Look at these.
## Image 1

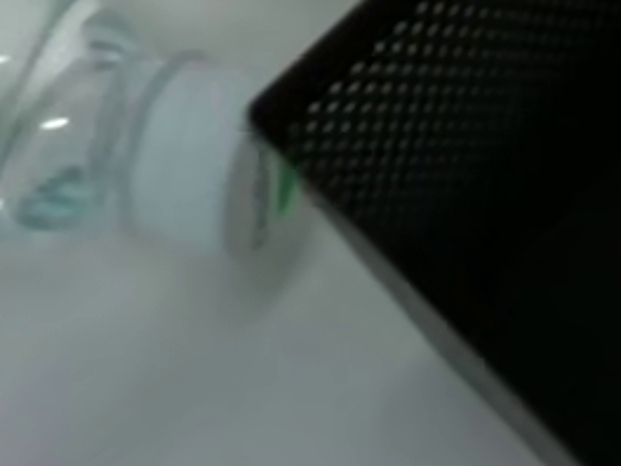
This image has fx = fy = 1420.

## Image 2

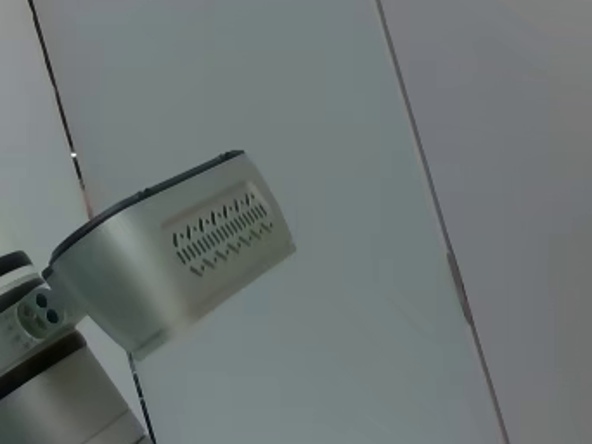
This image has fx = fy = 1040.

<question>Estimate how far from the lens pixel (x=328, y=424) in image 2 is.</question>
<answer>31.7in</answer>
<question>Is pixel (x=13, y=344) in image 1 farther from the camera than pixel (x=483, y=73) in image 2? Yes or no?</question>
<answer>no</answer>
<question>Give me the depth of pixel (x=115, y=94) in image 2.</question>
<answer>36.7in</answer>
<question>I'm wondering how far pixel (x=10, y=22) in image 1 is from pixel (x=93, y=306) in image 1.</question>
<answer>2.4in</answer>
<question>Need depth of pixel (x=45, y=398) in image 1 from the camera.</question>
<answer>10.5in</answer>
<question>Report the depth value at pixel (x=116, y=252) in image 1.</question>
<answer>10.7in</answer>
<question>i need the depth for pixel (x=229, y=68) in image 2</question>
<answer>32.2in</answer>
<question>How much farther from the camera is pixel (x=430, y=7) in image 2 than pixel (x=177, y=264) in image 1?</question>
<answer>15.9in</answer>
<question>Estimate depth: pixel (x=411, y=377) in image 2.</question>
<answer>29.0in</answer>
